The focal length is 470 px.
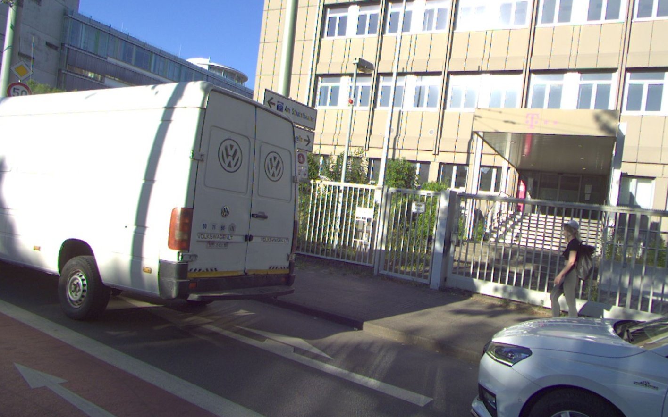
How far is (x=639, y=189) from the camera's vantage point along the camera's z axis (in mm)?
22551

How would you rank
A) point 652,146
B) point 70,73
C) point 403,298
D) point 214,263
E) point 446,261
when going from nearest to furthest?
point 214,263 → point 403,298 → point 446,261 → point 652,146 → point 70,73

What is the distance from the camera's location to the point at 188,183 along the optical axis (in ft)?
15.1

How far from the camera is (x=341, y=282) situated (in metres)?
9.52

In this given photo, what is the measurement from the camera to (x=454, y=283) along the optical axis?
9.37 m

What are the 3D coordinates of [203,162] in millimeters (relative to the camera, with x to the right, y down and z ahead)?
(-1277, -431, 4726)

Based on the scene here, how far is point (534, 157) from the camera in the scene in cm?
2036

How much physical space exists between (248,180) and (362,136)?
25382mm

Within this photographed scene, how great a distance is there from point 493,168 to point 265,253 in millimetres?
22984

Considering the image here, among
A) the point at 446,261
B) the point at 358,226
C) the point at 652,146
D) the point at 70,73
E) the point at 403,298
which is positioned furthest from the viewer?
the point at 70,73

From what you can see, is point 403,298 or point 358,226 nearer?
point 403,298

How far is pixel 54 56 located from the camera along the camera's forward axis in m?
62.1

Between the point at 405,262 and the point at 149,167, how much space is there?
8.58 metres

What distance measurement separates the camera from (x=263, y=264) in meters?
5.51

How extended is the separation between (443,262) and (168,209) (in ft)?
20.4

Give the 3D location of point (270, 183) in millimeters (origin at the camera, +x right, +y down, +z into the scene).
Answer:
(-738, -279, 5577)

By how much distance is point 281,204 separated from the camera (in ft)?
18.9

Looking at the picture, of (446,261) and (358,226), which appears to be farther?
(358,226)

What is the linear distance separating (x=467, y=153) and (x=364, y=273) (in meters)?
18.2

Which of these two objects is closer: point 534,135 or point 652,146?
point 534,135

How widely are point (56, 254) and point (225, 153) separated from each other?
236 centimetres

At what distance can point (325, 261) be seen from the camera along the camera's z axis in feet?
36.7

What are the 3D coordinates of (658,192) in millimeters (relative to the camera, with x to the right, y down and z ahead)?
(15872, -763, 21637)
